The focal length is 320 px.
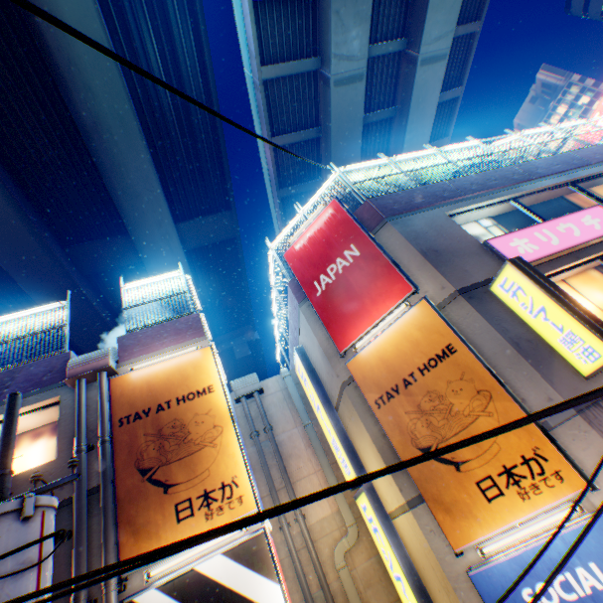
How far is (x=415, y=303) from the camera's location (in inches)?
300

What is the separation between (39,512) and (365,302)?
7.19 meters

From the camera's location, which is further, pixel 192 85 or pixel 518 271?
pixel 192 85

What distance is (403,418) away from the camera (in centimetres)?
711

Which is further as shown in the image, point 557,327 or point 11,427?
point 557,327

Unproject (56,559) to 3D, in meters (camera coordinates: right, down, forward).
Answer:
(-4.71, 4.97, 6.21)

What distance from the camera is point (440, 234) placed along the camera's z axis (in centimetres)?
862

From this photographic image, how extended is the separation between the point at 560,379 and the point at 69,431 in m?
10.7

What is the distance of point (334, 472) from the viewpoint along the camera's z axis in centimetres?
1042

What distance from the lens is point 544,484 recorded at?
5.32 meters

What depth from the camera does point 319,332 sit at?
954cm

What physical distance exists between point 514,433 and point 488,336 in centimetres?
190

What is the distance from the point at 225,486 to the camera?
22.5ft

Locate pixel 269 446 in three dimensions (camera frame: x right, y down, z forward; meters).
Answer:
(-1.07, 4.98, 10.92)

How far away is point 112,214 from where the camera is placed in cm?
1991

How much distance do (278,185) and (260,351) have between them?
19048 millimetres

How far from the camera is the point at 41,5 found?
12.0 m

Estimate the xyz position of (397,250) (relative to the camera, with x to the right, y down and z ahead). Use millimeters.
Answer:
(2609, -1361, 8518)

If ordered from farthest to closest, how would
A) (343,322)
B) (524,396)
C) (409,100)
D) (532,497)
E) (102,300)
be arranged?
(102,300) → (409,100) → (343,322) → (524,396) → (532,497)

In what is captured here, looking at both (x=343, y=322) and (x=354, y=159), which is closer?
(x=343, y=322)

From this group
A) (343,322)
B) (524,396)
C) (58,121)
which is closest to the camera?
(524,396)

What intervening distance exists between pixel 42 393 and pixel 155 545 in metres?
5.02

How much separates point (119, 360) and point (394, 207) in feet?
29.7
